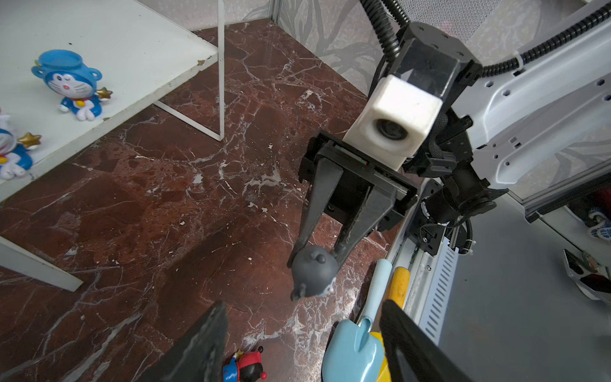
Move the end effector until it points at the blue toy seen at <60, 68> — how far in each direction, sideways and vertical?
178 mm to the left, 92 mm up
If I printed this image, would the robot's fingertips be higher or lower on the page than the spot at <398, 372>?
higher
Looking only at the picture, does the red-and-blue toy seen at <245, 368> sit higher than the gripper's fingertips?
no
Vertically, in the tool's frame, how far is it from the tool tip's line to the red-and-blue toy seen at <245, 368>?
192 mm down
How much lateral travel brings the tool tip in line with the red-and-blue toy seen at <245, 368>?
66 mm to the left
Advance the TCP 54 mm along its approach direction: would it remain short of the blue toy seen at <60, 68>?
yes
